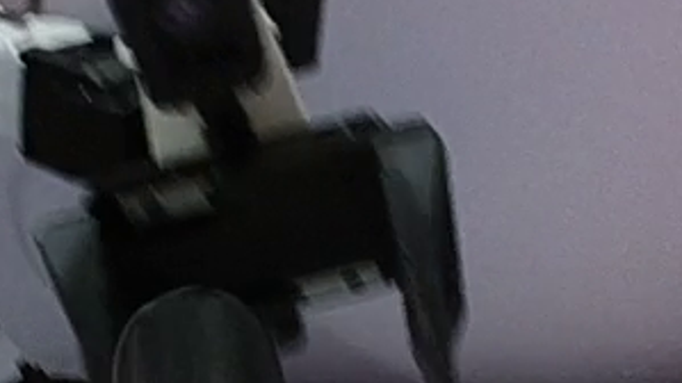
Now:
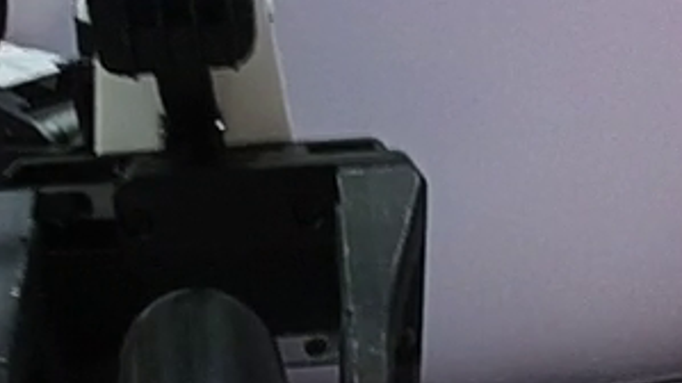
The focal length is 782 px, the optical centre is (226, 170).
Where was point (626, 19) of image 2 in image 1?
[644, 39]
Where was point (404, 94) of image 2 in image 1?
[429, 102]
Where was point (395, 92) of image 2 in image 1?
[420, 100]
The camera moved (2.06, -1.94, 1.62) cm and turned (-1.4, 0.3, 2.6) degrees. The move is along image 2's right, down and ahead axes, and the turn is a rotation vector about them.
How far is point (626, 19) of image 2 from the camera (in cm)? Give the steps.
Same point in image 1: (644, 39)
Lens distortion: too large to triangulate
Depth ≈ 64.0 cm
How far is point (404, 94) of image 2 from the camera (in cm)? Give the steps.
Same point in image 1: (429, 102)
Lens distortion: small
With the camera's turn undone = (429, 102) rotated by (1.4, -0.3, -2.6) degrees = (421, 74)
Shift in y = 74 − 94 = -20 px
Pixels from centre = 74 − 170 = -96 px
Depth = (focal length × move down − pixels from centre × move ahead) / shift = (782 × (-1.94) − (-96) × 1.62) / (-20) = (-1517.08 − (-155.52)) / (-20) = -1361.56 / (-20) = 68.1 cm
